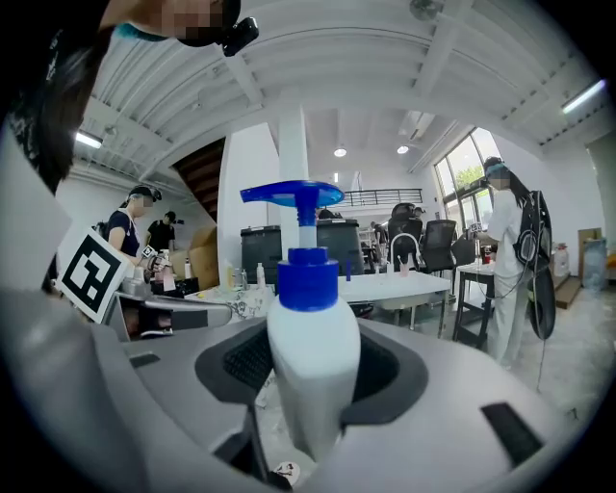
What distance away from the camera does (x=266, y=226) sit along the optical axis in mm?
1438

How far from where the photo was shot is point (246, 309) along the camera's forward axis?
0.729 meters

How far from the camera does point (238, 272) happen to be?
1113 mm

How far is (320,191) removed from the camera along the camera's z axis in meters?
0.080

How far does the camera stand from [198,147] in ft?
5.293

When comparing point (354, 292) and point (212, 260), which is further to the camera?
point (212, 260)

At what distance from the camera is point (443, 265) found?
1.386 m

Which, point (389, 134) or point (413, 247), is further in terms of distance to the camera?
point (389, 134)

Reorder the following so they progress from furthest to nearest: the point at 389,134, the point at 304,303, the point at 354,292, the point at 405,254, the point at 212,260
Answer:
the point at 389,134, the point at 212,260, the point at 405,254, the point at 354,292, the point at 304,303

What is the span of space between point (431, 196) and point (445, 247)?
5840 mm

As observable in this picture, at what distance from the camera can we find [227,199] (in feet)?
5.039

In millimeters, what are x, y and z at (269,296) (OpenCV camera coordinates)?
(-304, 375, 1024)

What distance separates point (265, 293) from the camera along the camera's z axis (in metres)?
0.968

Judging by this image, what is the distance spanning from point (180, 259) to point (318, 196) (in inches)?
73.44

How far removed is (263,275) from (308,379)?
3.534 feet

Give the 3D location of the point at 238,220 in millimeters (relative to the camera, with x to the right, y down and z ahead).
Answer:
(-919, -328, 1734)

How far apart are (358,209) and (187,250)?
6262mm

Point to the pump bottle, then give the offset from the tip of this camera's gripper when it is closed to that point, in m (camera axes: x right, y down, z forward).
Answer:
[313, 362], offset (0.009, 0.009, -0.042)
